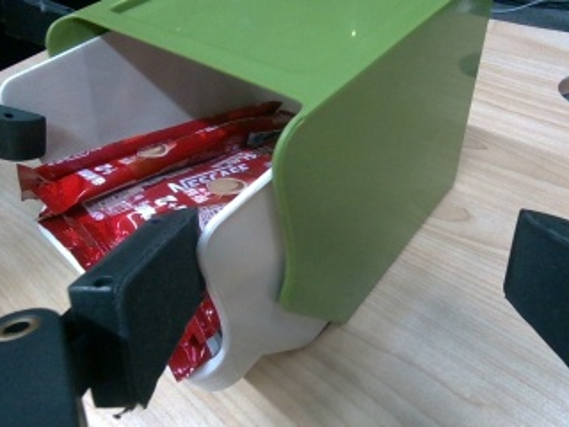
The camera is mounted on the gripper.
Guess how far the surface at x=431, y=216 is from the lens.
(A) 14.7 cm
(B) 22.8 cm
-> B
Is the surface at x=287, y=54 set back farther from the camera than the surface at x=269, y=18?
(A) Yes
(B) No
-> B
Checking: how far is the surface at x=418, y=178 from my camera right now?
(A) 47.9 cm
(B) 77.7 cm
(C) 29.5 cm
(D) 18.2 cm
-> D
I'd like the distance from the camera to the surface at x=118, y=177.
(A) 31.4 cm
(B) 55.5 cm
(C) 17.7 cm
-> C
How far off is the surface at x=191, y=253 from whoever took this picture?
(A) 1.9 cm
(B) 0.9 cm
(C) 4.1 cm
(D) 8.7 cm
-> D
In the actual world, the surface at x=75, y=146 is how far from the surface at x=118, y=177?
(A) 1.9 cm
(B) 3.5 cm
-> B
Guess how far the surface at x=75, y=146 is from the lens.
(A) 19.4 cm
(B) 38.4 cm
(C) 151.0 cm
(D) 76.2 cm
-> A
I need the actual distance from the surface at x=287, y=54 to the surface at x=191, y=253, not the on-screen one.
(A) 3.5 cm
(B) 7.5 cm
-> B
